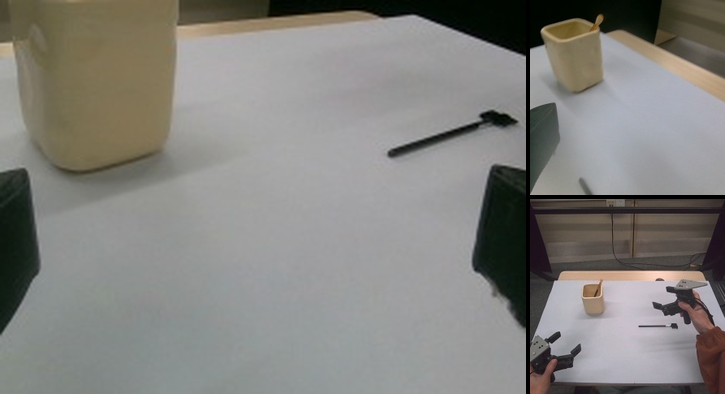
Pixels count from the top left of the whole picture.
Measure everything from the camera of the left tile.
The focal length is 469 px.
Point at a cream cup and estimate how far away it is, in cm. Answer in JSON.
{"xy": [96, 63], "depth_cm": 25.4}
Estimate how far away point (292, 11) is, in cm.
154.6
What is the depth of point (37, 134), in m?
0.294
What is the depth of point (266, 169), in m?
0.320
